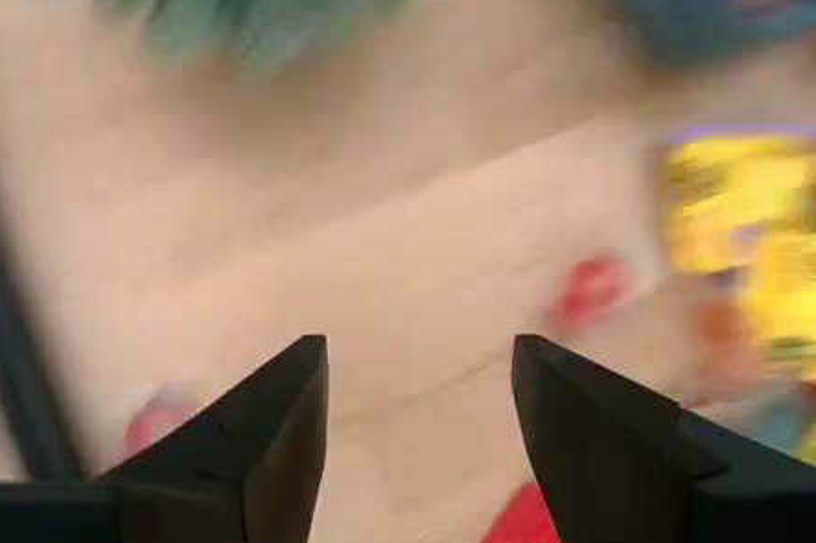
Prompt: To slide the candy near (802,273) toward the centre of the photo, which side of it should you push on, right or left?
Response: right

Prompt: If the candy near (802,273) were reflected across the gripper in the camera view, which side of the gripper would it end up on, right or left?
Response: left

